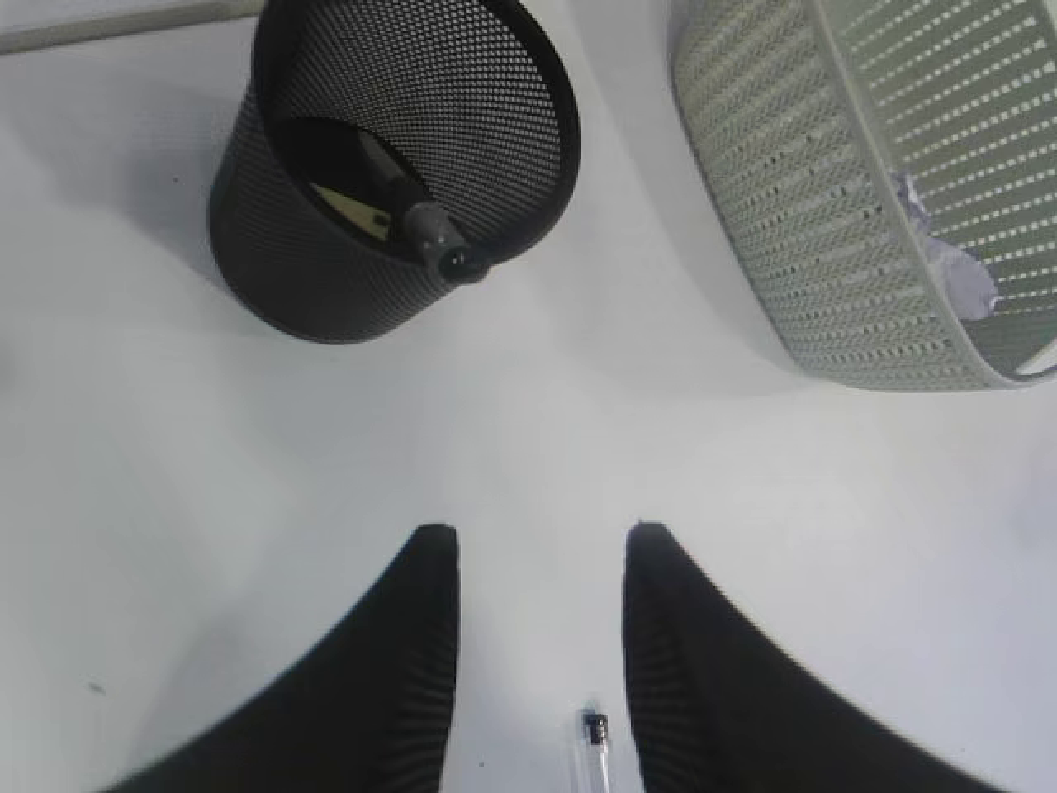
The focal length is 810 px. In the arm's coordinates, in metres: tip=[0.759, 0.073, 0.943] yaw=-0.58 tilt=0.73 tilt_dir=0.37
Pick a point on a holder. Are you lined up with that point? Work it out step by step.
Holder: at (403, 161)
Spot straight below the gripper: (305, 556)
Error right in the image ≈ 0.017 m
Error up in the image ≈ 0.128 m
Image right, in the arm's axes = (cos(yaw), sin(yaw)) = (cos(-0.58), sin(-0.58)) = (0.836, -0.548)
Image up, in the arm's axes = (-sin(yaw), cos(yaw)) = (0.548, 0.836)
Move = error right * image right + error up * image up = 0.017 * (0.836, -0.548) + 0.128 * (0.548, 0.836) = (0.084, 0.098) m
New position = tip + move = (0.759, 0.073) + (0.084, 0.098) = (0.843, 0.171) m
Distance to move = sqrt(0.084^2 + 0.098^2) = 0.129 m
Lined up (within 0.02 m)? 0.129 >= 0.02, so no
